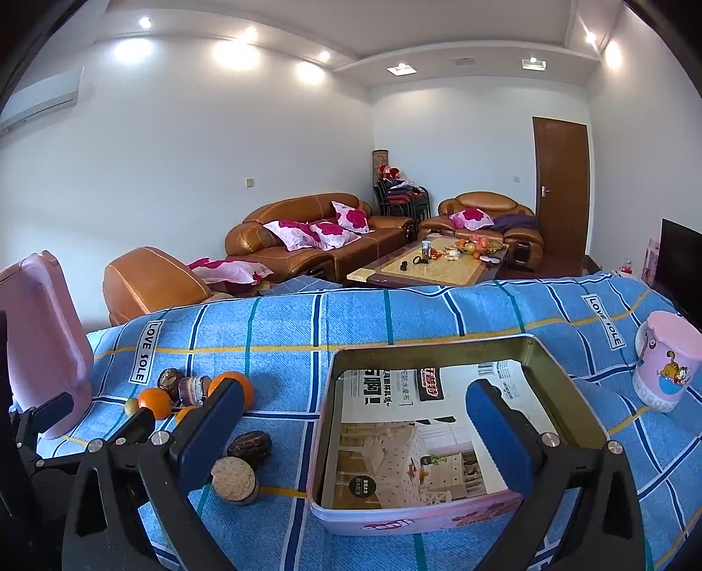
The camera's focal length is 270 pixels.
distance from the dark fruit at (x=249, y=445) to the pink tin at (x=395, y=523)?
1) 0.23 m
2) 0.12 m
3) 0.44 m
2

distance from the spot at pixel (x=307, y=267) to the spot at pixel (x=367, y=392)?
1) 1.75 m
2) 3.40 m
1

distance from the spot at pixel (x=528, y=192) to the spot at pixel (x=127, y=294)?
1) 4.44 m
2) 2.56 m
1

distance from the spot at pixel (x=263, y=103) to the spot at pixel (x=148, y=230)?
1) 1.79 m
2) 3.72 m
1

